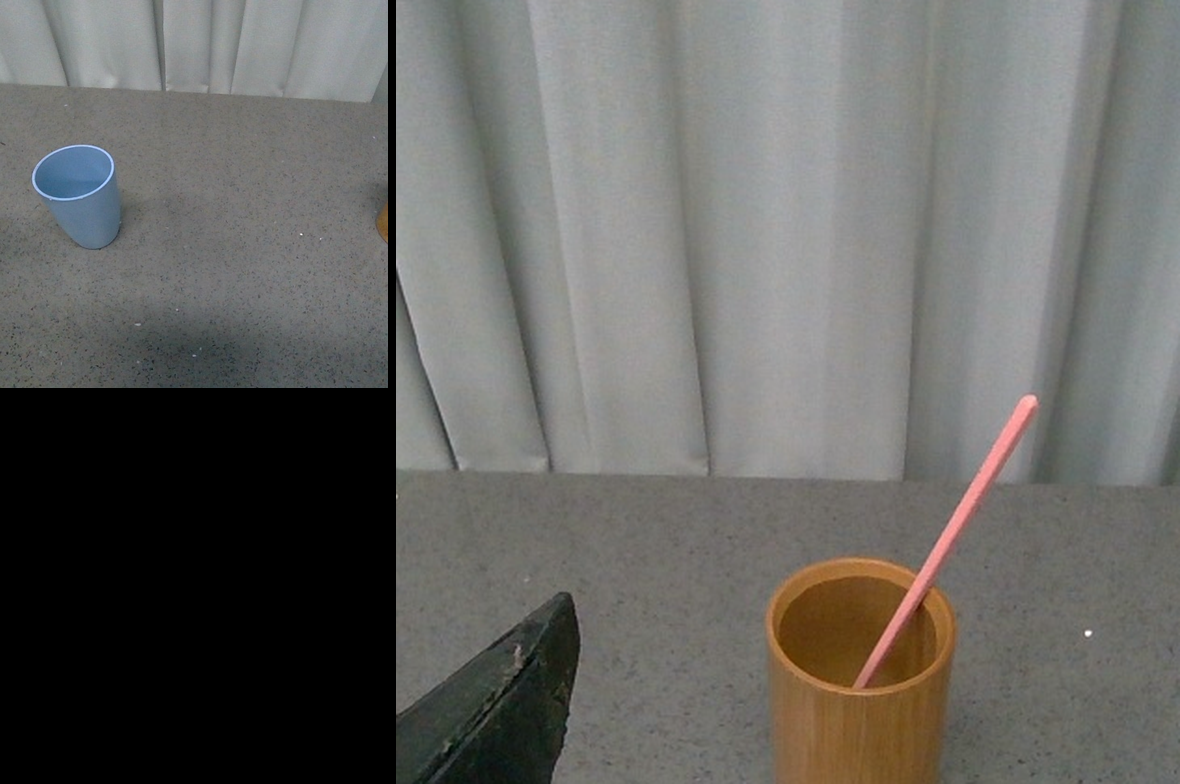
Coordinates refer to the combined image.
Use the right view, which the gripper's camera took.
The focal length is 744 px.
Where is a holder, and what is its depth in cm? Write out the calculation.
Location: (860, 723)
Edges: (773, 717), (944, 717)
Size in the image = 944 - 773 = 171 px
Real size ≈ 7.3 cm
Distance = focal length · real size / size in the image = 744 · 7.3 / 171 = 31.8 cm
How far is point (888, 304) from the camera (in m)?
0.570
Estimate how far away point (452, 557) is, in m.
0.552
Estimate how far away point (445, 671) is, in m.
0.457
